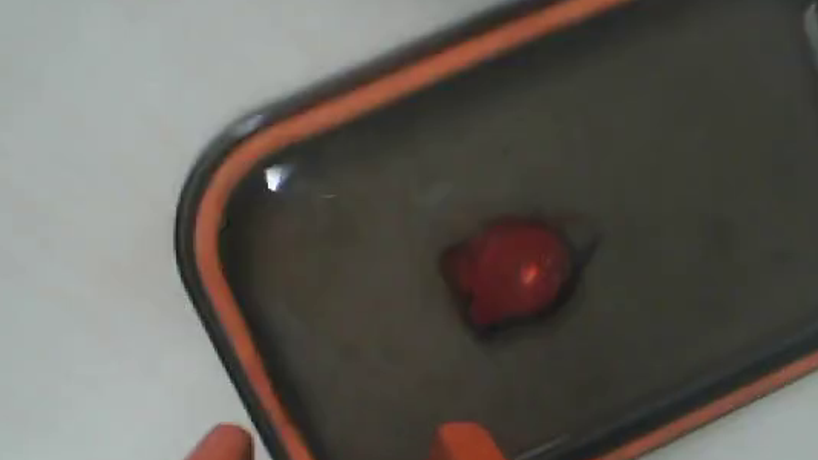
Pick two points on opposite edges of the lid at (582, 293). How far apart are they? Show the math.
True size ≈ 14.7 cm
Endpoints: (467, 20), (649, 449)
Size in pixels = √((649 - 467)² + (449 - 20)²) = 466 px
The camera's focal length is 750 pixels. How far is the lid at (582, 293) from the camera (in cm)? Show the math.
Depth = focal length × true size / size in pixels = 750 × 14.7 / 466 = 23.7 cm
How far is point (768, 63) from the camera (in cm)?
23.6
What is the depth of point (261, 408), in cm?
22.2
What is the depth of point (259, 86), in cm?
21.0
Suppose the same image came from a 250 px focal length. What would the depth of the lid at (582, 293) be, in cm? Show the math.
Depth = focal length × true size / size in pixels = 250 × 14.7 / 466 = 7.9 cm
